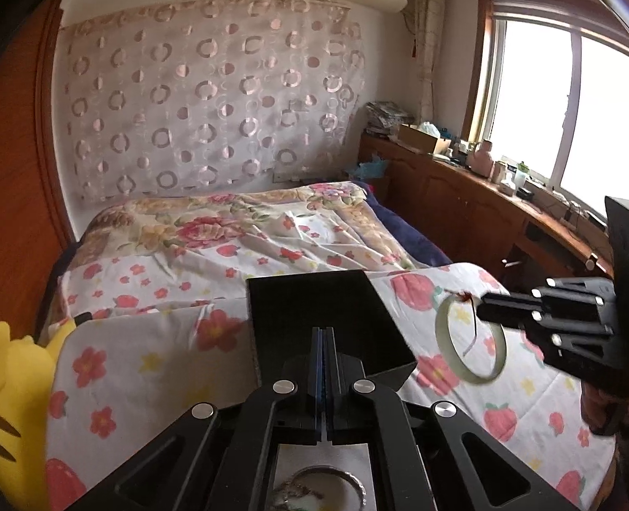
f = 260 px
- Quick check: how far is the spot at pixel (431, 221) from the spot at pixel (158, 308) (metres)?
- 1.58 metres.
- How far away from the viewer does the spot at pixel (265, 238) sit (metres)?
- 0.90 metres.
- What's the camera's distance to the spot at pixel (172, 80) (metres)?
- 1.25 metres.
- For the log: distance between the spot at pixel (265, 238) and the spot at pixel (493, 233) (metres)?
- 1.16 metres.
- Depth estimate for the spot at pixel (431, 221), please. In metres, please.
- 1.57 metres.
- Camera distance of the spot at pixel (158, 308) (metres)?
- 0.51 metres.
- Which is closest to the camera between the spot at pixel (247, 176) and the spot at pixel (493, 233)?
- The spot at pixel (493, 233).
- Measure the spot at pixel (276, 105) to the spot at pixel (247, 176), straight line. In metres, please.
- 0.59 metres.
